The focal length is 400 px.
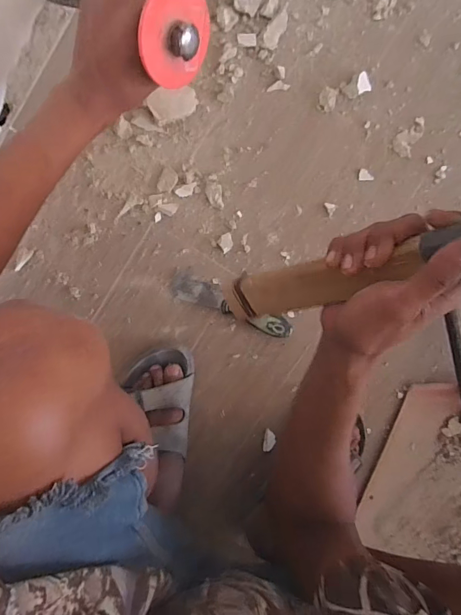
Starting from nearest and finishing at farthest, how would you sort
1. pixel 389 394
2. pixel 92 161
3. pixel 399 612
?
pixel 399 612, pixel 92 161, pixel 389 394

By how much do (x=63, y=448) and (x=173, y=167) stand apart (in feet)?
1.47

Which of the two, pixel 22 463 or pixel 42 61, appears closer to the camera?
pixel 22 463

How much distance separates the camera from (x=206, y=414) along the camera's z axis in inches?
24.66

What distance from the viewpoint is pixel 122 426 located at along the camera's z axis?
26.8cm

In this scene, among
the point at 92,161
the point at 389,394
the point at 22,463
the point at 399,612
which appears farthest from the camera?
the point at 389,394

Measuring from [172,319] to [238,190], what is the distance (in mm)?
211

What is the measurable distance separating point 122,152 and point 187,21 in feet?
0.84

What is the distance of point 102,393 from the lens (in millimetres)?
237

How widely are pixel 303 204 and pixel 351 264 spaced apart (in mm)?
328

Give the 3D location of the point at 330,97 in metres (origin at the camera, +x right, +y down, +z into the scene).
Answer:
(0.139, -0.292, 0.555)

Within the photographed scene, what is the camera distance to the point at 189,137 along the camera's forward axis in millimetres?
562

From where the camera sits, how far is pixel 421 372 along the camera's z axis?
2.020 feet

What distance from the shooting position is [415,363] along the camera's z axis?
61.4 centimetres

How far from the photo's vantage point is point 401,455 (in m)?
0.63

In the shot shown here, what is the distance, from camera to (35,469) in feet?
0.63

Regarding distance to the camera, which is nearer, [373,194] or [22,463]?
[22,463]

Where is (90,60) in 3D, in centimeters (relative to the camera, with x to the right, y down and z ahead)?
(-11.9, -21.0, 34.1)

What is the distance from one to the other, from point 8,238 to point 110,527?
0.26m

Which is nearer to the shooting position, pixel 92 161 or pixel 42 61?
pixel 42 61

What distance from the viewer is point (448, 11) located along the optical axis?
55.0 centimetres

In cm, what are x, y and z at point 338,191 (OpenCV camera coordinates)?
(15.7, -16.8, 58.2)

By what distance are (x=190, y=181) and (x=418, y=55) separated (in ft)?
1.19
